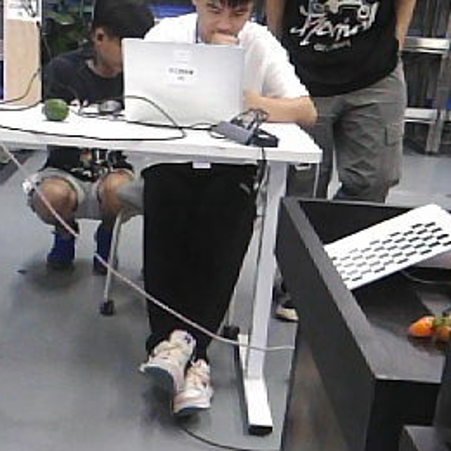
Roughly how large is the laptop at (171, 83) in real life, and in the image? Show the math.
Physical size ≈ 30.5 cm
Edges: (124, 80), (242, 88)
Size in the image = √((242 − 124)² + (88 − 80)²) = 118 px
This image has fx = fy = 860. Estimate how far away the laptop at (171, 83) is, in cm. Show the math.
Distance = focal length × physical size ÷ size in the image = 860 × 30.5 ÷ 118 = 222.3 cm
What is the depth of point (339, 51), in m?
2.612
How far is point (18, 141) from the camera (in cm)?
210.7
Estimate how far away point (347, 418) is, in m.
0.868
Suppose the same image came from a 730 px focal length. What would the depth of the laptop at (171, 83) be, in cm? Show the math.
Distance = focal length × physical size ÷ size in the image = 730 × 30.5 ÷ 118 = 188.7 cm
